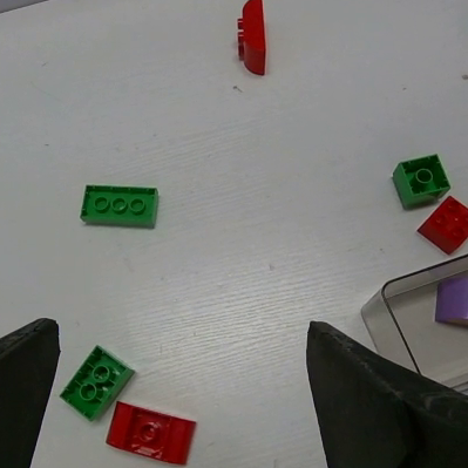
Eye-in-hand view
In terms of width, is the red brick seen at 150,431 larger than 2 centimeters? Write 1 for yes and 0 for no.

1

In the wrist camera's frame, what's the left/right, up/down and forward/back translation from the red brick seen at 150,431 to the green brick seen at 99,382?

Left: 4.1 centimeters, then up: 3.3 centimeters, then forward: 1.2 centimeters.

